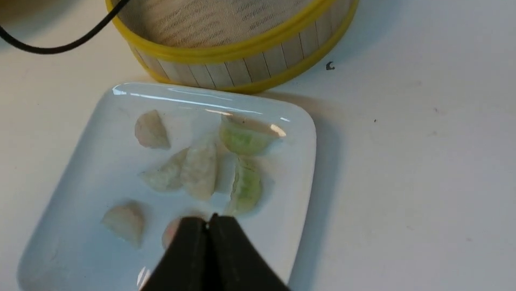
Input: If the whitish dumpling at column 151, row 132 drifted to the right in the image and the pale green dumpling at column 246, row 189 didn't move, would the two get closer horizontally?
Output: yes
Input: Seen from the camera, does reaching the whitish dumpling at column 151, row 132 from its right put the hand between the pale green dumpling at column 246, row 189 and the whitish dumpling at column 151, row 132?
Output: yes
Input: Sweeping upward from the bottom border of the picture, would the pale green dumpling at column 246, row 189 be reached after the whitish dumpling at column 151, row 132?
Output: no
